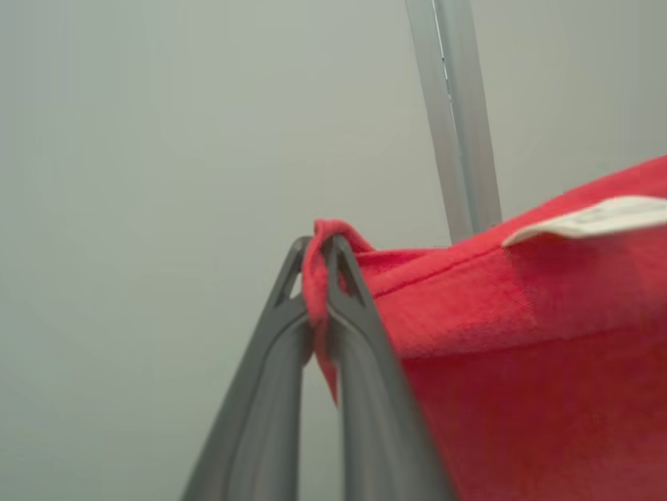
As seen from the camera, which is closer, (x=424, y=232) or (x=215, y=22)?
(x=215, y=22)

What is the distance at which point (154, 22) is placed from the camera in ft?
1.317

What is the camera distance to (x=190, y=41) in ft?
1.349

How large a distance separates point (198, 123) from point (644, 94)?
55.4 cm

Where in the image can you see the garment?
(594, 351)

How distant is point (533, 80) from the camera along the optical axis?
48.1 centimetres

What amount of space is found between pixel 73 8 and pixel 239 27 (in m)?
0.184

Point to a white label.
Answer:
(611, 215)

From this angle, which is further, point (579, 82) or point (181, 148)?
point (579, 82)

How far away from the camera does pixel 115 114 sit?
1.380 ft

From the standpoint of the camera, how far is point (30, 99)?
404mm

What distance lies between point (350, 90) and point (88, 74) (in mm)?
298

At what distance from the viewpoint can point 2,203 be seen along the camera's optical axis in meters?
0.428

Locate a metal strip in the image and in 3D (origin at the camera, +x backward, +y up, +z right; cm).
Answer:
(450, 95), at (-47.4, 18.9, 14.2)

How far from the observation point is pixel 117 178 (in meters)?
0.438

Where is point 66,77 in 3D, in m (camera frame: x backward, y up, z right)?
(-0.404, 0.195, -0.300)

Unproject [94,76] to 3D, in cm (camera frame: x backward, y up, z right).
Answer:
(-40.8, 19.6, -26.9)

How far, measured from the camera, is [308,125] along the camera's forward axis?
1.473ft

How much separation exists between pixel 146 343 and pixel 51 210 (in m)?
0.199
